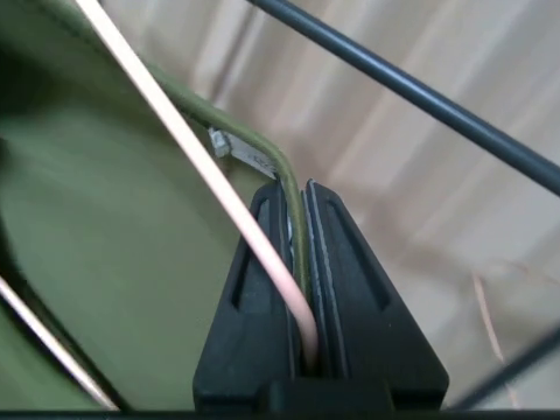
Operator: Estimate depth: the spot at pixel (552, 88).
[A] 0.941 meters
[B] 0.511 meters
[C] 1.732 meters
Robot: [B]
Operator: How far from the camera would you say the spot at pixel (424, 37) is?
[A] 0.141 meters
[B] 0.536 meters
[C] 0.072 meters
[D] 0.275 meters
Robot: [B]
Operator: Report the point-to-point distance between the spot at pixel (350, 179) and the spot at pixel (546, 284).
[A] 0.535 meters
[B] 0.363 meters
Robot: [B]
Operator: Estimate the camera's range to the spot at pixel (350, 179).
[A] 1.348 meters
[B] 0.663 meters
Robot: [B]
